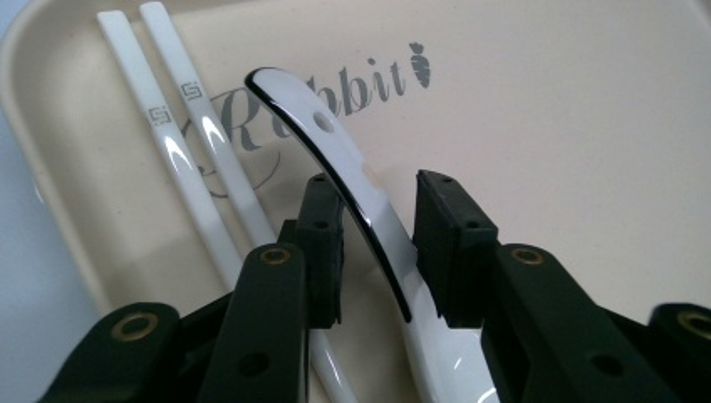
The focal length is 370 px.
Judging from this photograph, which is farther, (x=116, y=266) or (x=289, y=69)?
(x=289, y=69)

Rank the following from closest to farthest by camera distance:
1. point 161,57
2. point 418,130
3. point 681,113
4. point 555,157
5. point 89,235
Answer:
1. point 89,235
2. point 161,57
3. point 418,130
4. point 555,157
5. point 681,113

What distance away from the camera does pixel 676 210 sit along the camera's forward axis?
18.1 centimetres

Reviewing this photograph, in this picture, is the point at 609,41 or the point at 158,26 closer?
the point at 158,26

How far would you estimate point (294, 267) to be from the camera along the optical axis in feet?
0.22

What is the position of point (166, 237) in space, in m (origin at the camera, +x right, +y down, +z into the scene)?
(-0.049, 0.009, 0.094)

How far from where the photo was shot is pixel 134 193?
9.5 centimetres

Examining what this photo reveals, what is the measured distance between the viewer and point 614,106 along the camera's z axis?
184mm

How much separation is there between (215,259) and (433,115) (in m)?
0.09

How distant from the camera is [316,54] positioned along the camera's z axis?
0.12 metres

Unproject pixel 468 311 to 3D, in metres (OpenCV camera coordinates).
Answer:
(0.024, 0.024, 0.079)

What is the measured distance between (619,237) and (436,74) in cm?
10.9

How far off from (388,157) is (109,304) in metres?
0.09

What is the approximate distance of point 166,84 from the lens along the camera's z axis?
10.4 centimetres

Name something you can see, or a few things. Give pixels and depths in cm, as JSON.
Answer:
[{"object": "glossy white ceramic soup spoon", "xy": [361, 202], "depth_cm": 8.7}]

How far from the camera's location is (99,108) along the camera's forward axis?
9.7 cm

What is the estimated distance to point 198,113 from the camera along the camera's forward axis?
0.10 meters

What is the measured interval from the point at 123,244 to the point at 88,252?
0.01m
